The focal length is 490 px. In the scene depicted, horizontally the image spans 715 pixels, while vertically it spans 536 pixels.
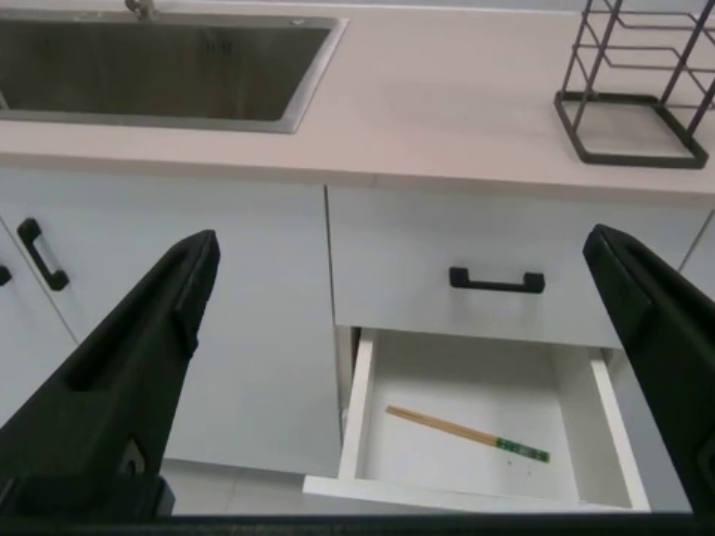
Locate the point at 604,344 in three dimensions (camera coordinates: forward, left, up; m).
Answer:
(0.580, -0.299, -0.093)

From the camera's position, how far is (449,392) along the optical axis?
28.55 inches

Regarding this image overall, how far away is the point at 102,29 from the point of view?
82.9 cm

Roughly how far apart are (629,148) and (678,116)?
126 mm

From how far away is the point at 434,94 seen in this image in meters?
0.588

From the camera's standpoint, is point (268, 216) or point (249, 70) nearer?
point (268, 216)

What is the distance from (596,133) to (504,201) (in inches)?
5.38

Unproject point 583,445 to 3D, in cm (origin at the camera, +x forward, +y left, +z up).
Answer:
(61.3, -29.0, -23.0)

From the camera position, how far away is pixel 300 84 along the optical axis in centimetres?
60.0

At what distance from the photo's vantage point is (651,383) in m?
0.101

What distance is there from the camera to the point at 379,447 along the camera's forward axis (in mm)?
666

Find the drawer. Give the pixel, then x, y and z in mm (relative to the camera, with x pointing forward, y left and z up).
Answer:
[359, 411], at (563, -3, -167)

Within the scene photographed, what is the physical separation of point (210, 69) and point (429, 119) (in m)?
0.490

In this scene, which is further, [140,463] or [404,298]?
[404,298]

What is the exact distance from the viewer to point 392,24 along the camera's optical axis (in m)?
0.822

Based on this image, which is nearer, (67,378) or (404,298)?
(67,378)

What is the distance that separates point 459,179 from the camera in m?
0.439

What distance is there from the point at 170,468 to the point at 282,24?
2.764 ft

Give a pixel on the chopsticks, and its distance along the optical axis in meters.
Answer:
(471, 435), 0.676 meters
